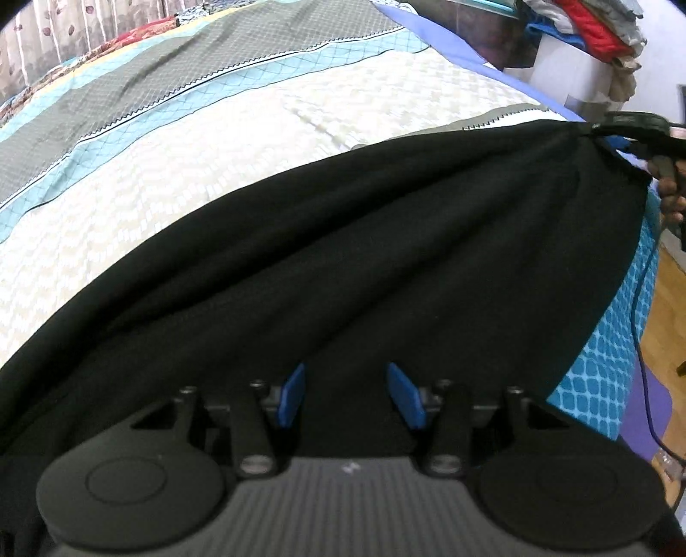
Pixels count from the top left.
point column 459, row 367 camera distance ... 5.8 inches
viewer distance to point column 217, row 184 ... 9.2 inches
measured depth of point column 504, row 200 ... 7.9 inches
sensor-to-point column 277, row 548 distance ... 1.5 inches
farther item, point column 158, row 218 vs point column 246, row 257 ... Point column 158, row 218
